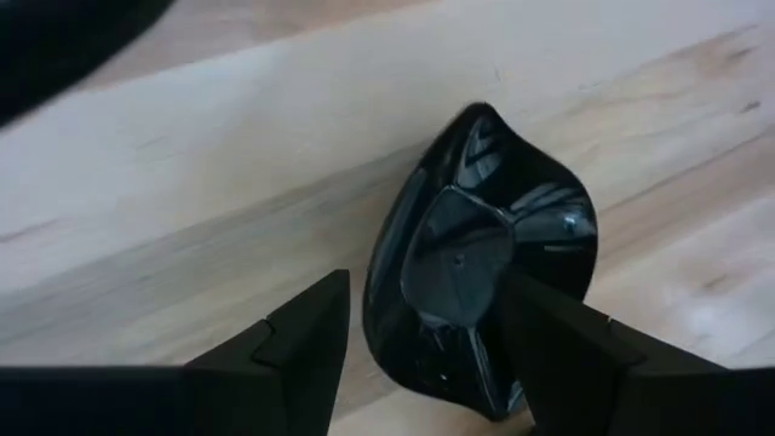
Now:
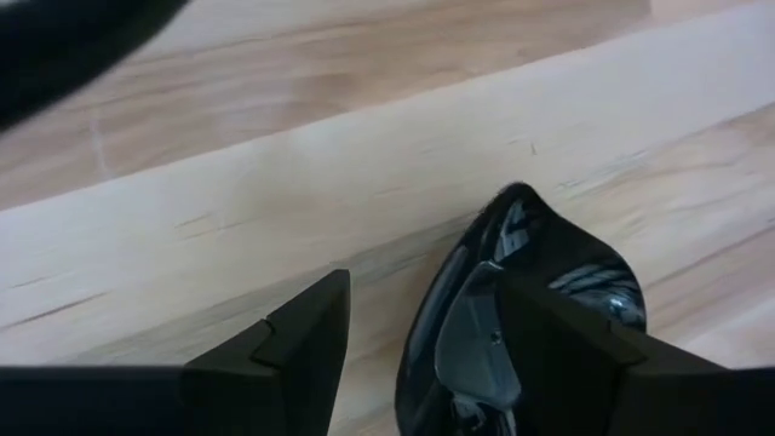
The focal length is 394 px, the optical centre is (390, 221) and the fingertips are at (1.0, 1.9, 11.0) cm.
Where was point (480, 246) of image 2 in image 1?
[440, 167]
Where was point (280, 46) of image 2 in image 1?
out of view
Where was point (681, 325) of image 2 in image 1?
[632, 248]
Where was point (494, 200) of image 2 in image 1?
[455, 121]
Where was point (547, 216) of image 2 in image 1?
[511, 139]
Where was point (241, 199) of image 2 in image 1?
[197, 123]
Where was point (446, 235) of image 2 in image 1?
[410, 159]
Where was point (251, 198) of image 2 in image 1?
[207, 122]
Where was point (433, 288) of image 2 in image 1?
[396, 212]
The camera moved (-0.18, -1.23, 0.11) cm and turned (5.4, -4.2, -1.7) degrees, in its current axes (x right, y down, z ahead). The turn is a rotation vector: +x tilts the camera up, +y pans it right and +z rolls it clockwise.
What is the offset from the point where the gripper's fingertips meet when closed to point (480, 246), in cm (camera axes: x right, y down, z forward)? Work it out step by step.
Same point in image 1: (440, 167)
Lens distortion: small
With the camera's turn undone = (440, 167) rotated by (-5.4, 4.2, 1.7) degrees = (470, 206)
Parallax in y = 206 − 246 = -40 px
Pixels from centre = 206 − 221 = -15 px
Depth = (focal length × move down − pixels from centre × move ahead) ÷ parallax = (394 × (-1.23) − (-15) × 0.11) ÷ (-40) = (-484.62 − (-1.65)) ÷ (-40) = -482.97 ÷ (-40) = 12.1 cm
Right of the camera = (x − centre x) × depth ÷ focal length = (480 − 390) × 12.1 ÷ 394 = 2.8 cm
Down from the camera = (y − centre y) × depth ÷ focal length = (246 − 221) × 12.1 ÷ 394 = 0.8 cm
From the fingertips = (right, down, depth) − fingertips = (2.8, 0.8, 12.1) − (1.0, 1.9, 11.0) = (1.8, -1.1, 1.1) cm
Would closing now pinch that exact spot? maybe
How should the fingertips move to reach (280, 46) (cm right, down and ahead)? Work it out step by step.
Same point in image 1: out of view, so can't triangulate
Estimated depth ≈ 11.8 cm
Right of the camera = (x − centre x) × depth ÷ focal length = (280 − 390) × 11.8 ÷ 394 = -3.3 cm
Down from the camera = (y − centre y) × depth ÷ focal length = (46 − 221) × 11.8 ÷ 394 = -5.2 cm
From the fingertips = (right, down, depth) − fingertips = (-3.3, -5.2, 11.8) − (1.0, 1.9, 11.0) = (-4.3, -7.1, 0.8) cm
Would closing now pinch that exact spot? no
